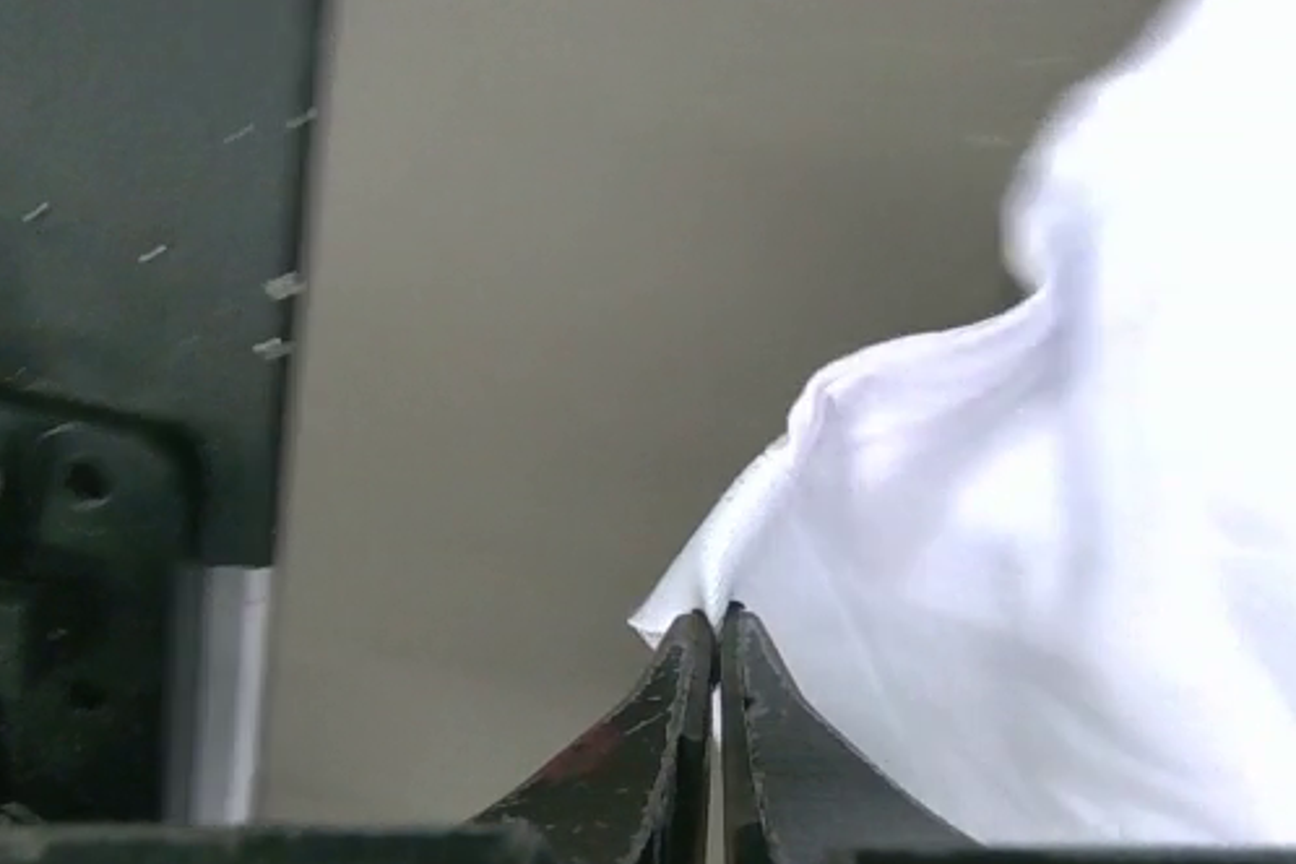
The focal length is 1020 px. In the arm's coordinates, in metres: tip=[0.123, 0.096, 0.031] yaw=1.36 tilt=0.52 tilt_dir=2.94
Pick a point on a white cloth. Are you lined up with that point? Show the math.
White cloth: at (1188, 550)
Where the gripper would land: (720, 589)
Gap right in the image ~ 0.075 m
Gap up in the image ~ 0.007 m
Image right, in the arm's axes = (cos(yaw), sin(yaw)) = (cos(1.36), sin(1.36)) = (0.209, 0.978)
Image up, in the arm's axes = (-sin(yaw), cos(yaw)) = (-0.978, 0.209)
Move = gap right * image right + gap up * image up = 0.075 * (0.209, 0.978) + 0.007 * (-0.978, 0.209) = (0.009, 0.075) m
Target = tip + move = (0.123, 0.096) + (0.009, 0.075) = (0.132, 0.171) m
Length of the move = sqrt(0.009**2 + 0.075**2) = 0.076 m
Lined up (within 0.02 m)? 0.076 >= 0.02, so no
